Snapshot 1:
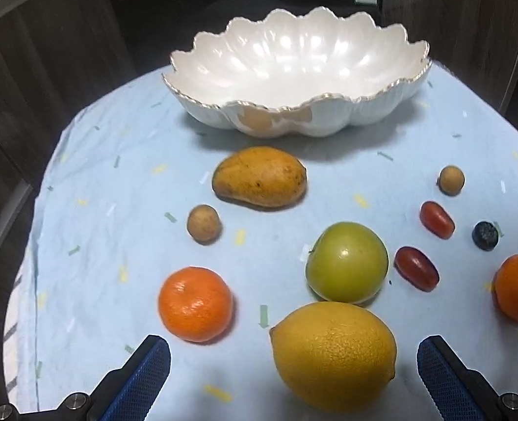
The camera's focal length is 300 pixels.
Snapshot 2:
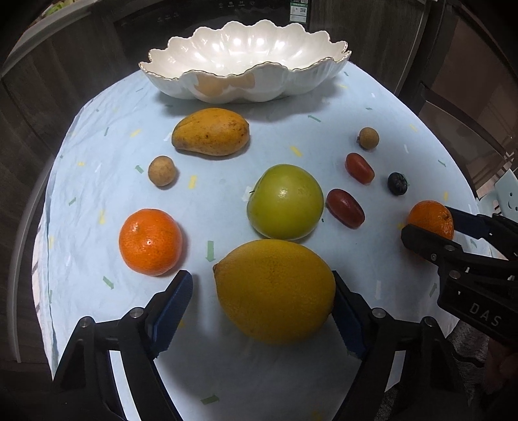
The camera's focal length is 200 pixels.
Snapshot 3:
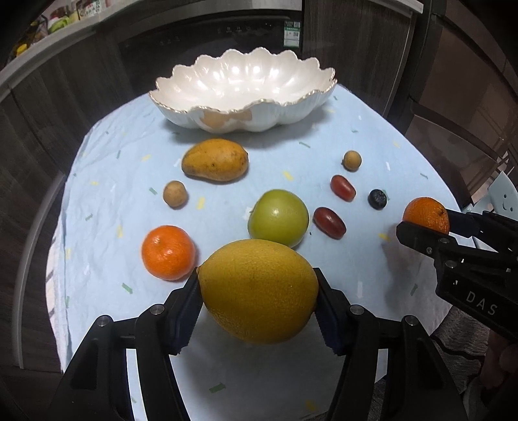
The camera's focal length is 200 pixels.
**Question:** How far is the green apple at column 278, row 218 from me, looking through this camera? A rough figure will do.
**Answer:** 138 millimetres

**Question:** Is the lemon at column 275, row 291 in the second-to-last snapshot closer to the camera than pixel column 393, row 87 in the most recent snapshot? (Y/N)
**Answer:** Y

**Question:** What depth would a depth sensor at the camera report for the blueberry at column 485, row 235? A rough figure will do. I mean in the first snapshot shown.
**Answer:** 172 millimetres

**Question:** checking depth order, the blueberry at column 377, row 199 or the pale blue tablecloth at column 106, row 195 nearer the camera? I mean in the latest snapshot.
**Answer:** the blueberry

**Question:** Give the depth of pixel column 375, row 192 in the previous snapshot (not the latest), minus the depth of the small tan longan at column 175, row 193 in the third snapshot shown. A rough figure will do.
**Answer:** -27 millimetres

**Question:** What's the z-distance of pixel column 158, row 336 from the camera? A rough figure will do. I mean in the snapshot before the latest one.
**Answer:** 64 millimetres

